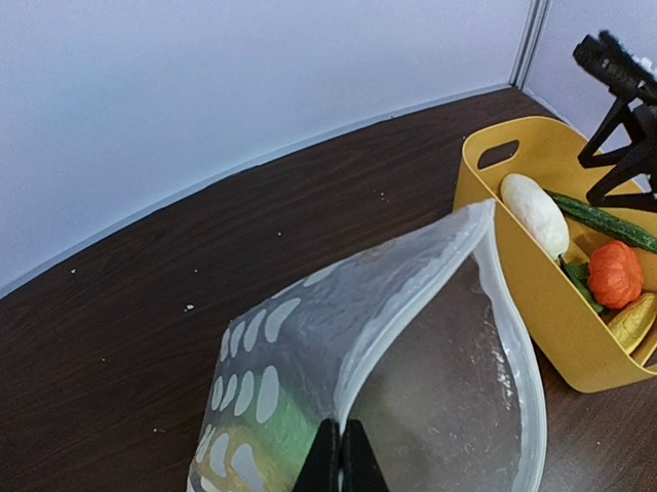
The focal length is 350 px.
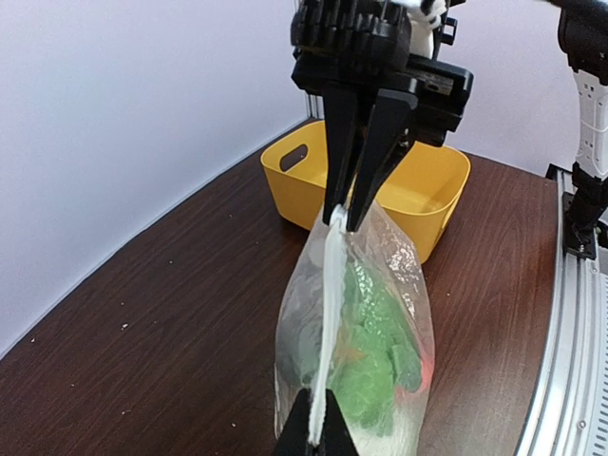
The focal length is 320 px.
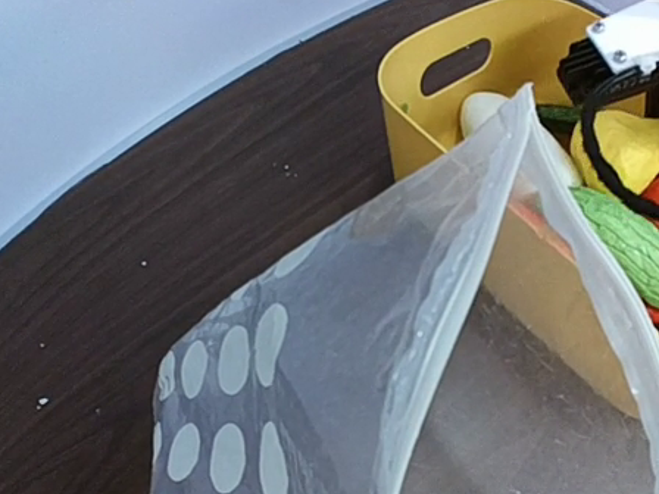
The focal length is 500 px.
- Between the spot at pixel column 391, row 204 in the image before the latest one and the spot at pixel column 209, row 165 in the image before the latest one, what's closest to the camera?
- The spot at pixel column 391, row 204 in the image before the latest one.
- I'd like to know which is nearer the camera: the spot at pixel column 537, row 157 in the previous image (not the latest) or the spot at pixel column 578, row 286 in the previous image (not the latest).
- The spot at pixel column 578, row 286 in the previous image (not the latest).
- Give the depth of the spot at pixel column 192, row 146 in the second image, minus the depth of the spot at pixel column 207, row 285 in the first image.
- 27.7cm.
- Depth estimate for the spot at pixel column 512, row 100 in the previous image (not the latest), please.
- 60.2cm.
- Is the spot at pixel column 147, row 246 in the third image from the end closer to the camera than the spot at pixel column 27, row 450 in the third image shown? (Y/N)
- N.
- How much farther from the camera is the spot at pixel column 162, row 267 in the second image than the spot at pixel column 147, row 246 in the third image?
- 11.0cm.
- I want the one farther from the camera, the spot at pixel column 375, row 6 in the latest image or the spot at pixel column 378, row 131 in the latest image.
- The spot at pixel column 375, row 6 in the latest image.
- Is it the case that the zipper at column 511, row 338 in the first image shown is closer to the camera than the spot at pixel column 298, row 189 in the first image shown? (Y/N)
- Y.
